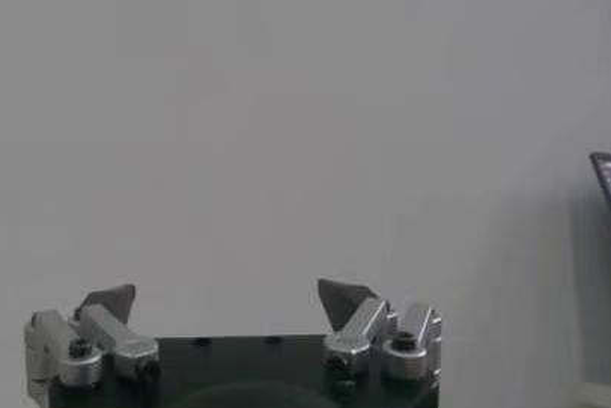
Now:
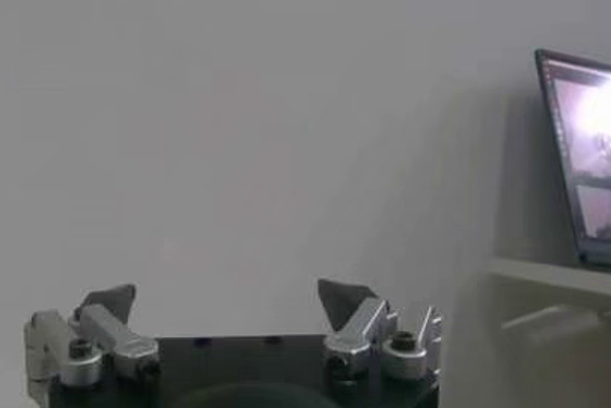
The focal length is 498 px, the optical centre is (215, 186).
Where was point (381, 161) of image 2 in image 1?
[441, 282]
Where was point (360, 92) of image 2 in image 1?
[410, 212]
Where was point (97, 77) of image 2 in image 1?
[147, 219]
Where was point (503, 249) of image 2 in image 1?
[592, 377]
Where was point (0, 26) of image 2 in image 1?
[57, 178]
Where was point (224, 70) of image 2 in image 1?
[271, 201]
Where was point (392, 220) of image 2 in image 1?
[461, 345]
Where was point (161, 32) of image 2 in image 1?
[207, 171]
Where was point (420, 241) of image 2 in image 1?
[496, 366]
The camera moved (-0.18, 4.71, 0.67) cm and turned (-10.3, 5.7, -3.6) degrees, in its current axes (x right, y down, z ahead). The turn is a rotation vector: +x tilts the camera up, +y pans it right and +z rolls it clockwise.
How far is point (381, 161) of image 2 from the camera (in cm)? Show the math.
Match in image 1: (441, 282)
Lens distortion: small
Corrected for the turn = (441, 282) rotated by (10.3, -5.7, 3.6) degrees = (377, 201)
Disparity in y = 201 − 161 = 40 px
Pixels from centre = 201 − 186 = 15 px
Depth = (focal length × move down − pixels from centre × move ahead) / disparity = (498 × 4.71 − 15 × 0.67) / 40 = (2345.58 − 10.05) / 40 = 2335.53 / 40 = 58.4 cm
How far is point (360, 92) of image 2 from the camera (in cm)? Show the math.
Match in image 1: (410, 212)
Lens distortion: small
Corrected for the turn = (410, 212) rotated by (10.3, -5.7, 3.6) degrees = (356, 133)
Disparity in y = 133 − 92 = 41 px
Pixels from centre = 133 − 186 = -53 px
Depth = (focal length × move down − pixels from centre × move ahead) / disparity = (498 × 4.71 − (-53) × 0.67) / 41 = (2345.58 − (-35.51)) / 41 = 2381.09 / 41 = 58.1 cm
